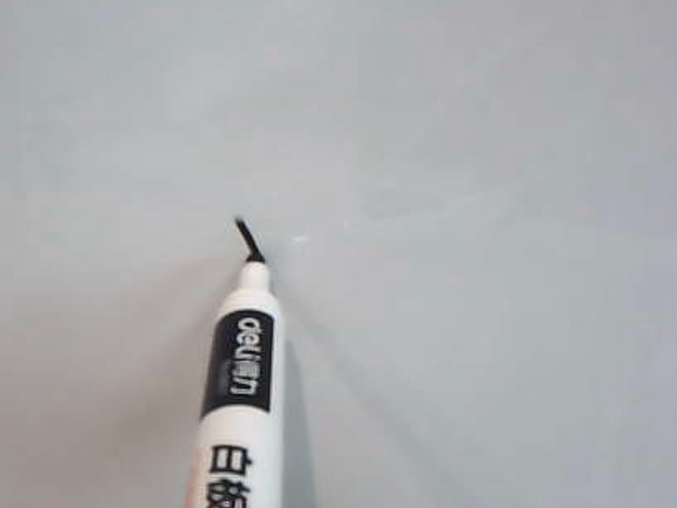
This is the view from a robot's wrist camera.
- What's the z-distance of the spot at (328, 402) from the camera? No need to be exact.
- Around 20 centimetres.
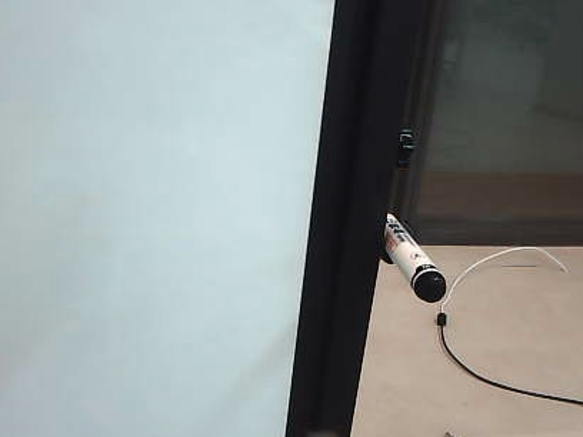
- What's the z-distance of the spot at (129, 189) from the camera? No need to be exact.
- Around 31 centimetres.
